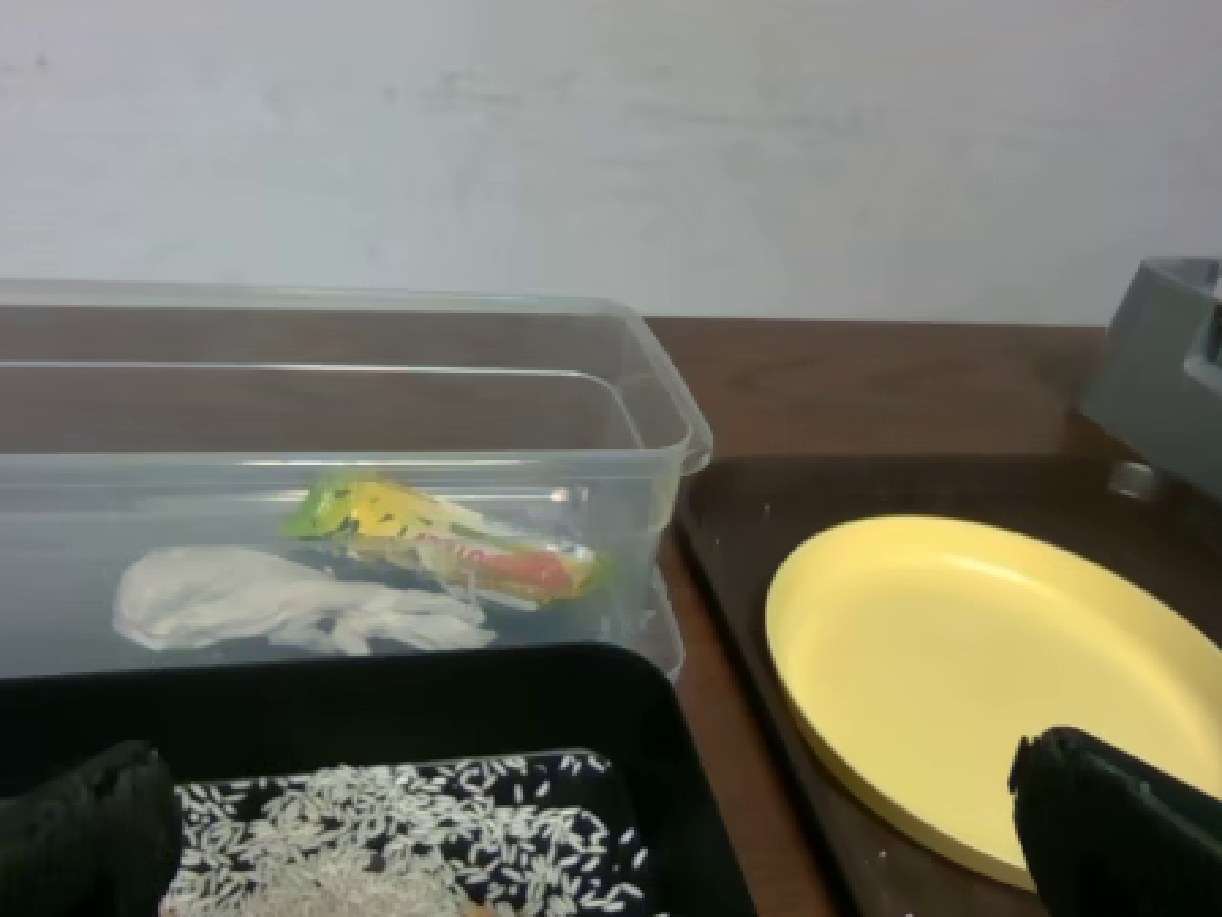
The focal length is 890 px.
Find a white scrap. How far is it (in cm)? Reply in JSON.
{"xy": [287, 605], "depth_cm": 30.3}
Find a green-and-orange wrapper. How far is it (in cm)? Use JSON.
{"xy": [450, 534], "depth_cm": 27.5}
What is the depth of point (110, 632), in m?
0.273
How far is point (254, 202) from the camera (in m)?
0.536
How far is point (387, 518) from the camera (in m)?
0.269
